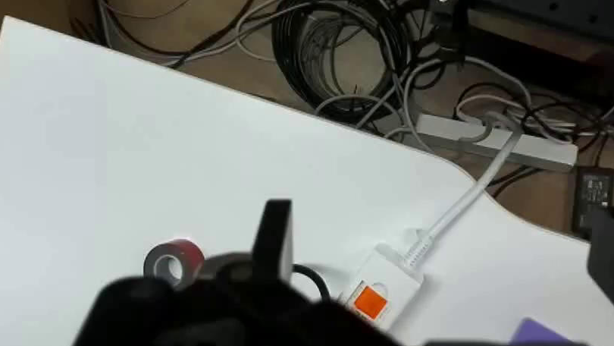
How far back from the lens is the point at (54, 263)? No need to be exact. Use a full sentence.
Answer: From the viewpoint of this photo, the point at (54, 263) is 23 inches away.
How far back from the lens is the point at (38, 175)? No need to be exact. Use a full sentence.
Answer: From the viewpoint of this photo, the point at (38, 175) is 23 inches away.
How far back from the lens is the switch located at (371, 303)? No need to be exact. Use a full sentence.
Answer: From the viewpoint of this photo, the switch located at (371, 303) is 18 inches away.
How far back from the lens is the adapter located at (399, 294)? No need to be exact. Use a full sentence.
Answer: From the viewpoint of this photo, the adapter located at (399, 294) is 18 inches away.
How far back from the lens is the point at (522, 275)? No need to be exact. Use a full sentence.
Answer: From the viewpoint of this photo, the point at (522, 275) is 18 inches away.
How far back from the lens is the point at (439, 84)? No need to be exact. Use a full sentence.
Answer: From the viewpoint of this photo, the point at (439, 84) is 45 inches away.
